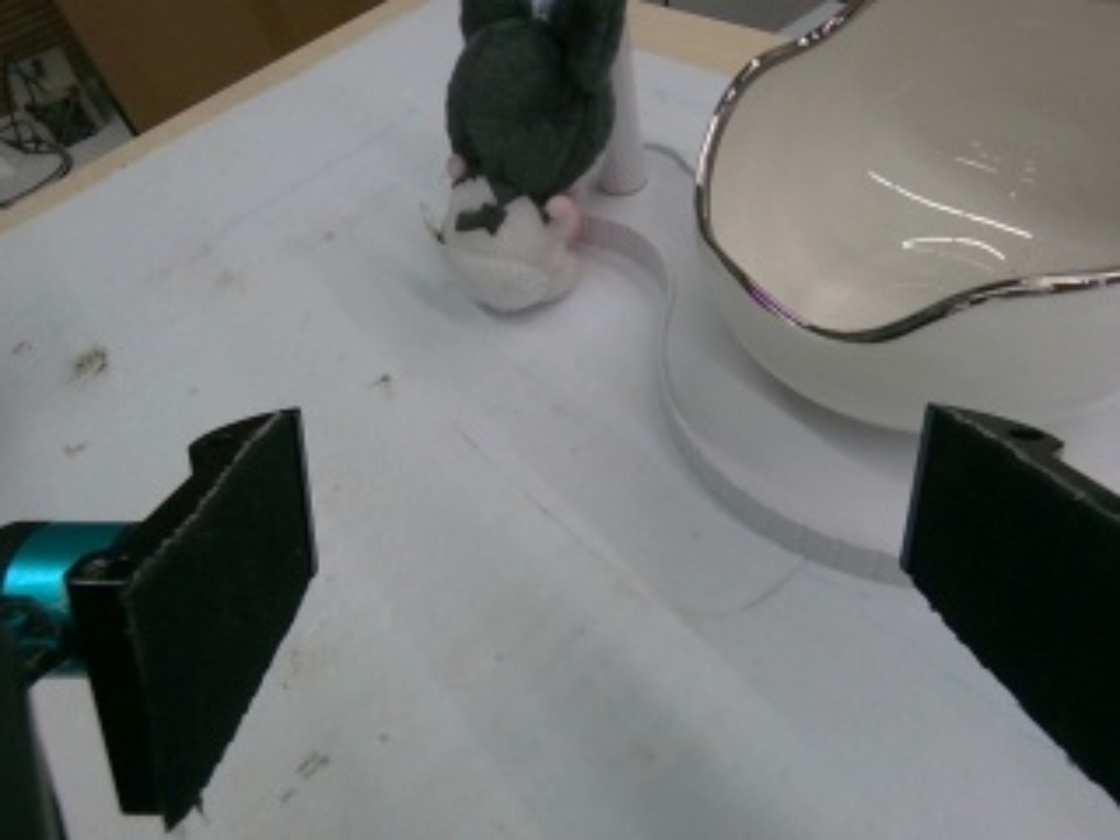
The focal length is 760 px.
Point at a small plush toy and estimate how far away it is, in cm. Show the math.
Pixel: (530, 106)
Edge pixels: (453, 143), (596, 159)
Size in pixels = √((596 − 453)² + (159 − 143)²) = 144 px
Real size ≈ 5.2 cm
Distance = focal length × real size ÷ size in pixels = 760 × 5.2 ÷ 144 = 27.4 cm
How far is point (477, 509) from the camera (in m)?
0.254
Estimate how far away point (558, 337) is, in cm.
29.8
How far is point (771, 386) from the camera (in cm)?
24.3
